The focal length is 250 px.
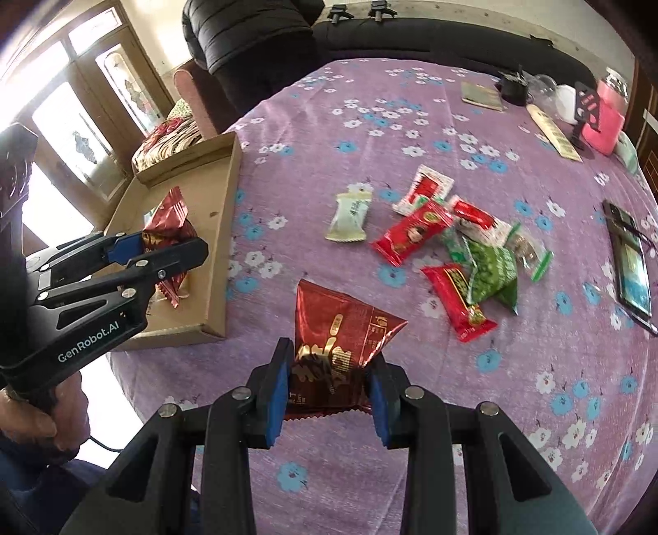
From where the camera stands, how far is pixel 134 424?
0.546ft

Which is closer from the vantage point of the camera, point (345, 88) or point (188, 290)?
point (188, 290)

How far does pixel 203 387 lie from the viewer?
0.178 metres

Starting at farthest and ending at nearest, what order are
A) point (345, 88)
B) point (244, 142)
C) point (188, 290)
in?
point (345, 88), point (244, 142), point (188, 290)

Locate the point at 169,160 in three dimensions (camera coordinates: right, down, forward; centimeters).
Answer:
(-25.9, -19.2, 31.9)

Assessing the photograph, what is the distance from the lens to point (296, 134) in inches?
13.21

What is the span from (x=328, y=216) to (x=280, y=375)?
18.4cm

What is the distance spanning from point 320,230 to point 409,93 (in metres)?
0.350

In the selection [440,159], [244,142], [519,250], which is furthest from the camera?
[244,142]

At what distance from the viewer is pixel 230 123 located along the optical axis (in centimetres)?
119.7

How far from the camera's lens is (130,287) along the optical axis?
9.4 cm

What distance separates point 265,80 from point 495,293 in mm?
1021

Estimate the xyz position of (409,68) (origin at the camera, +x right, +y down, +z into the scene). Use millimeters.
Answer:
(195, -505, 428)

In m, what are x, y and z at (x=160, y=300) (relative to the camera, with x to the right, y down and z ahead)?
(-0.178, 0.023, 0.224)

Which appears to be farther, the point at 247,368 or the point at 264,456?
the point at 247,368

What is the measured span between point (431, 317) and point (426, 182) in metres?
0.134

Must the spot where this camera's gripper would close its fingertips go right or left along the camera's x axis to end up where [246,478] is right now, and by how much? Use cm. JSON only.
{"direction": "left", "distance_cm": 2.1}

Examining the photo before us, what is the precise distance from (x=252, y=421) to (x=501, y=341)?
0.576ft

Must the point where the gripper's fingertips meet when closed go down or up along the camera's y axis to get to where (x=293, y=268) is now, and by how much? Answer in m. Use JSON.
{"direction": "up", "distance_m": 0.045}

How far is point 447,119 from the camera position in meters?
0.291

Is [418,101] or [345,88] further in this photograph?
[345,88]

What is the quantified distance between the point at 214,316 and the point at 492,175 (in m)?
0.316

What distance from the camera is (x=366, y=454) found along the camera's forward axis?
0.136 metres

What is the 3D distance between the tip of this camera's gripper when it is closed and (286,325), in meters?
0.074

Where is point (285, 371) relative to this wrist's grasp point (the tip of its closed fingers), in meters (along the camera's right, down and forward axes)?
(-0.018, -0.001, -0.038)

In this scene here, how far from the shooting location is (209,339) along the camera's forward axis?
0.189 m

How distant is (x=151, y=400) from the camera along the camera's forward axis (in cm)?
17.4
